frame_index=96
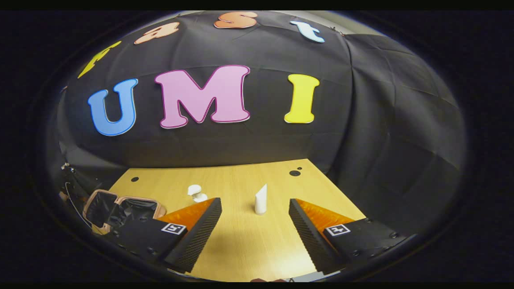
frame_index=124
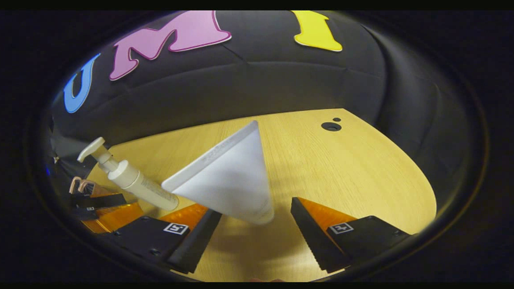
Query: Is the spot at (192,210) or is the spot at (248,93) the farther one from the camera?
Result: the spot at (248,93)
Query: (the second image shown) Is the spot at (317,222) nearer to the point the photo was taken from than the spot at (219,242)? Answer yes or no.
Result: yes
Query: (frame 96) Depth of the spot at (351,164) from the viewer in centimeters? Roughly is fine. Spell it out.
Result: sixty-nine centimetres
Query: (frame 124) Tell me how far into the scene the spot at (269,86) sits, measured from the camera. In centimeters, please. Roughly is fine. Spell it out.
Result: thirty-eight centimetres
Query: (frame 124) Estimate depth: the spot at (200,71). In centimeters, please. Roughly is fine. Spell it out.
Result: twenty-nine centimetres
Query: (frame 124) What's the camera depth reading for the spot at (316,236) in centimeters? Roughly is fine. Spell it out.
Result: seven centimetres
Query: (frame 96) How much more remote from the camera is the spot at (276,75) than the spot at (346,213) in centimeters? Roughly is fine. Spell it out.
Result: fourteen centimetres
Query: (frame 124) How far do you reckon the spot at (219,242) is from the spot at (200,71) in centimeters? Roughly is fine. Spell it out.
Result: forty-four centimetres
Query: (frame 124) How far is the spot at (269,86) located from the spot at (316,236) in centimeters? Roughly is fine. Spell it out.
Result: forty-two centimetres
